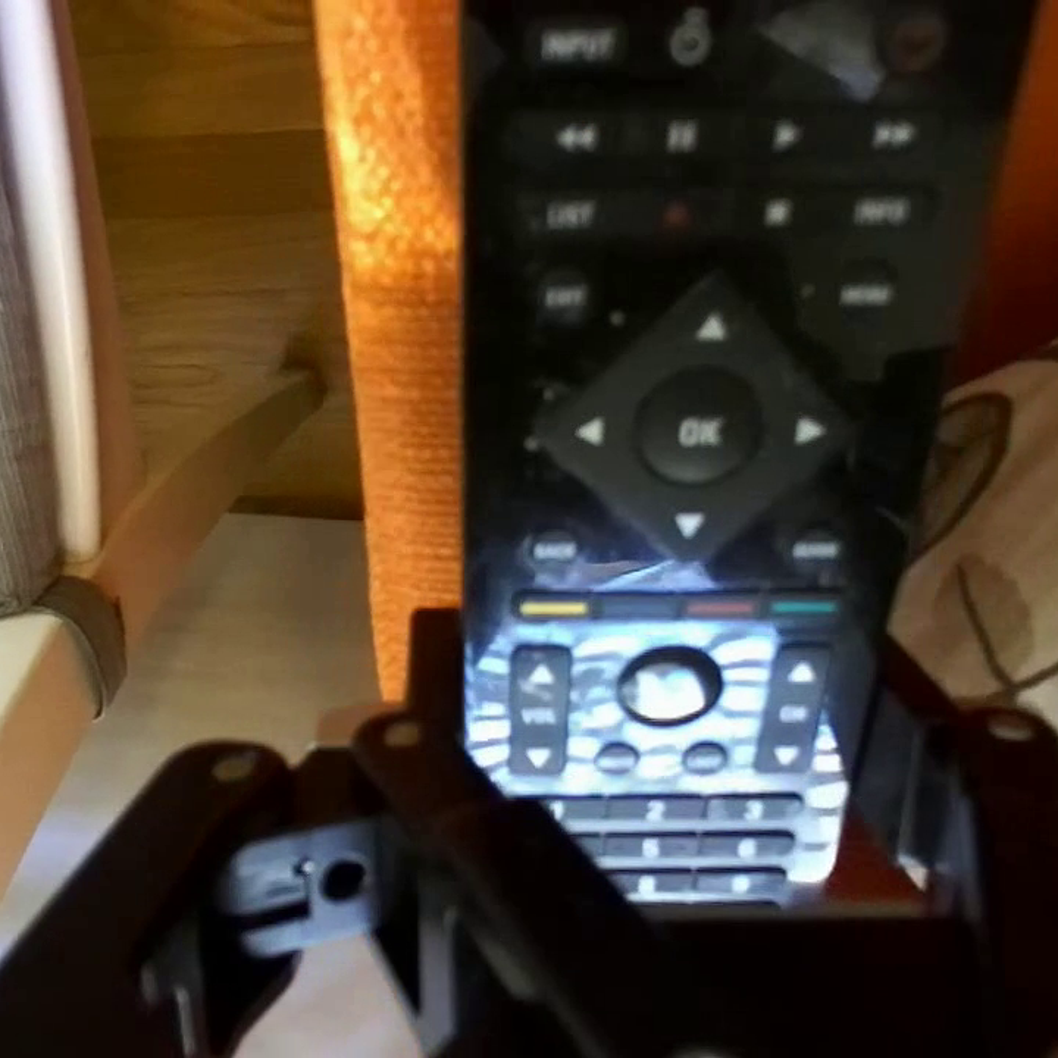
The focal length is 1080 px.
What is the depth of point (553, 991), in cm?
7.7
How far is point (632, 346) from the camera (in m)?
0.12
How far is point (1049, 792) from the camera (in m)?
0.11
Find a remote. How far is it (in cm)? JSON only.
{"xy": [738, 152], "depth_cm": 11.0}
